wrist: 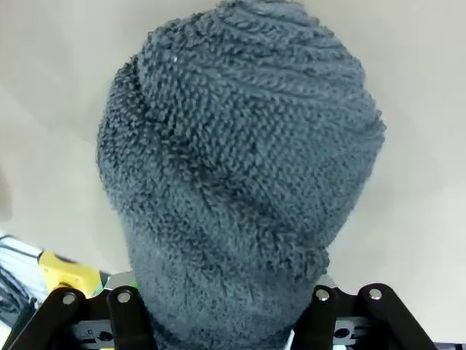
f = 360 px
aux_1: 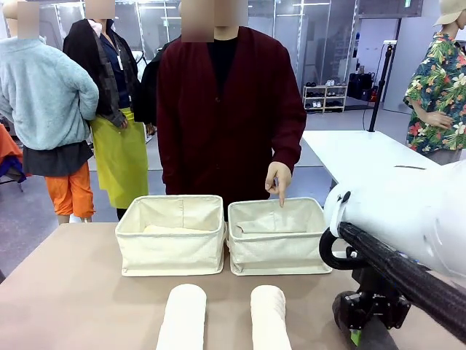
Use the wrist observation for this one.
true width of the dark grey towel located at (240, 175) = 2.9 inches
